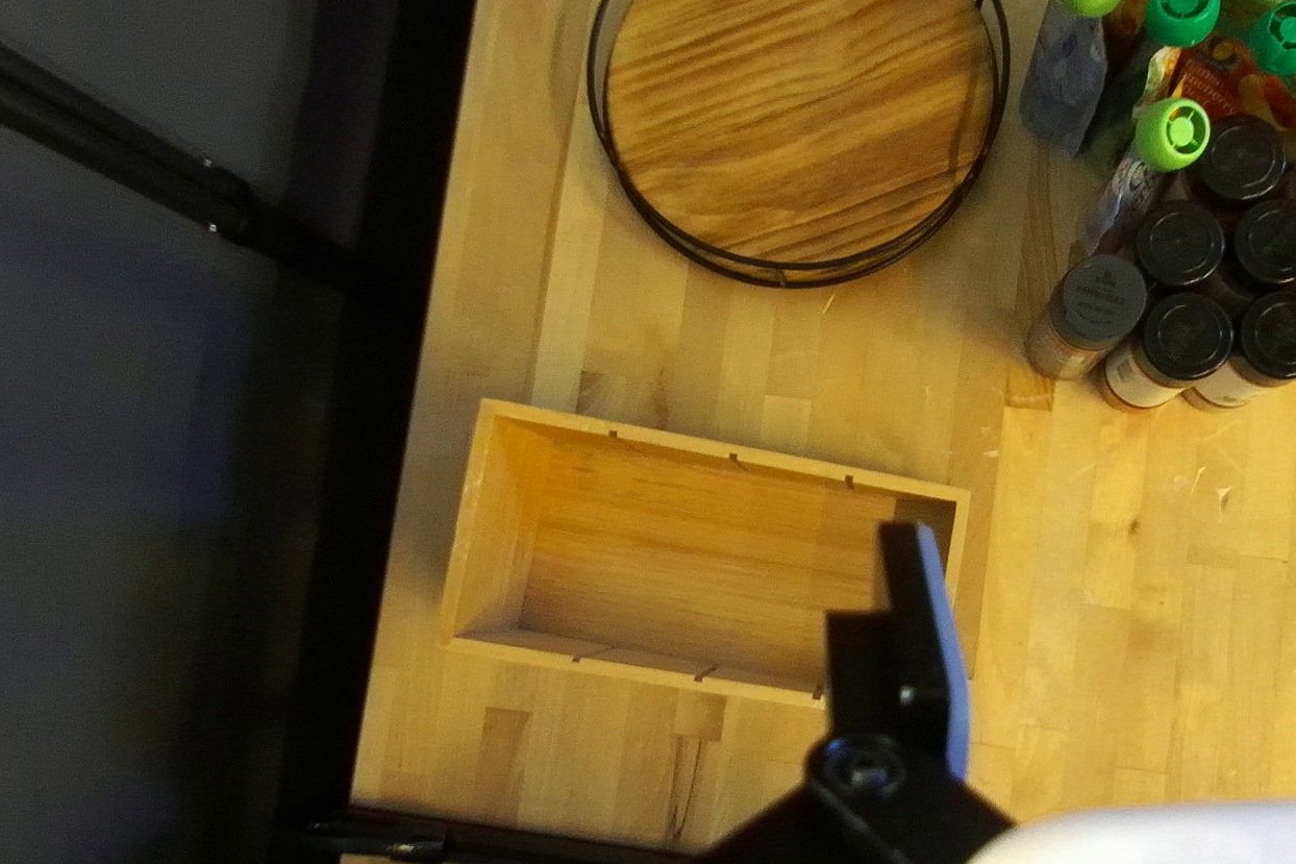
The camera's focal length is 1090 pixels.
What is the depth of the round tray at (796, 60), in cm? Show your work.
True size ≈ 24.7 cm
Edges: (588, 95), (1005, 95)
Size in the image = 1005 - 588 = 417 px
Depth = focal length · true size / size in the image = 1090 · 24.7 / 417 = 64.6 cm
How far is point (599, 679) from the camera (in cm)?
64.2
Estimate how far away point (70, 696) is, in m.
0.613
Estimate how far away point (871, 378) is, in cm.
64.8
